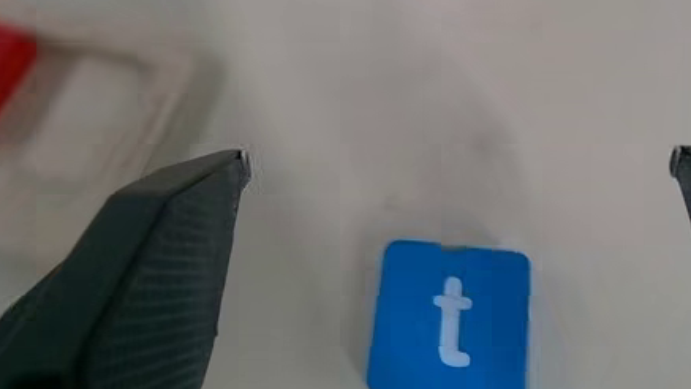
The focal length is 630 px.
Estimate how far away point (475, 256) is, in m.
0.136
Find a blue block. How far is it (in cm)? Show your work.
Position in the image: (449, 343)
Edge pixels: (377, 316), (526, 333)
Apparent size = sqrt((526 - 377)^2 + (333 - 316)^2) = 150 px
Real size ≈ 3.1 cm
Depth = focal length * real size / apparent size = 630 * 3.1 / 150 = 13.0 cm
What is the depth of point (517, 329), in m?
0.129
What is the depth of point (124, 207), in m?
0.072
